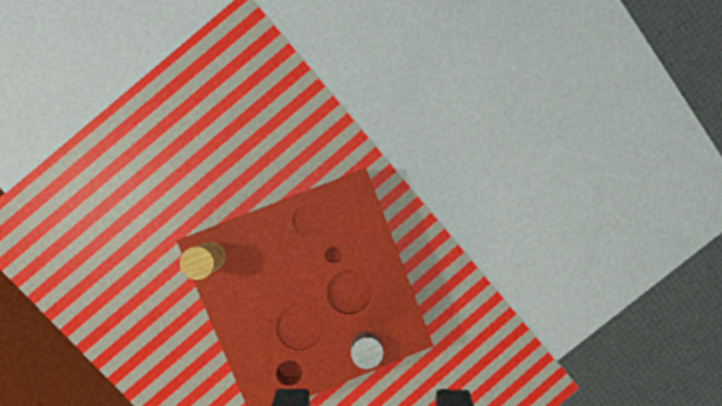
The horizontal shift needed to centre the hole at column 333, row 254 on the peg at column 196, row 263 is 4.6 inches.
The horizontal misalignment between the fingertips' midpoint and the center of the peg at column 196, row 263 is 5.0 inches.
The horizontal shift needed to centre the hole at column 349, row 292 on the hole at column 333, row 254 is 1.6 inches.
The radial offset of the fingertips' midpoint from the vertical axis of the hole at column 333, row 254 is 0.5 inches.
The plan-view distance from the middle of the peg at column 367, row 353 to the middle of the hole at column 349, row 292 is 2.2 inches.
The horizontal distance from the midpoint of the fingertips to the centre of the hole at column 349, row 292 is 1.2 inches.
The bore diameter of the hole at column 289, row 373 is 1.0 inches.
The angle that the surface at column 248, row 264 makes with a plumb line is 90°.
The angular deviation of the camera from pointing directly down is 4°.
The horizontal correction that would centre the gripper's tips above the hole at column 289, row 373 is 4.7 inches.
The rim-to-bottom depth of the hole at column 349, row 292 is 0.3 inches.
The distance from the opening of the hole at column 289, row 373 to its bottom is 1.0 inches.
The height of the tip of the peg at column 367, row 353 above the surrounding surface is 0.8 inches.
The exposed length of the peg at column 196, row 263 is 1.8 inches.
